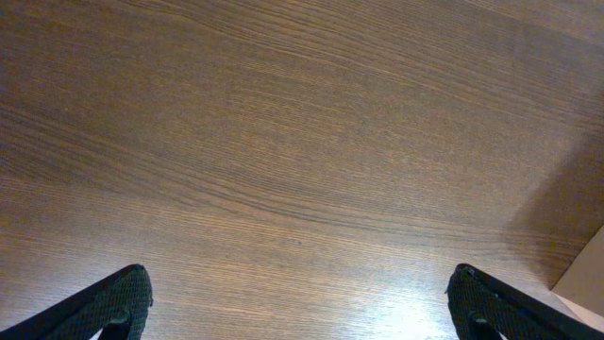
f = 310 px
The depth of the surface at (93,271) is 292 millimetres.
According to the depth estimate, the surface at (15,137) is 273 millimetres from the camera.
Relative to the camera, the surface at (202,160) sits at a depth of 301 millimetres.
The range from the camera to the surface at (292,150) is 314 millimetres.
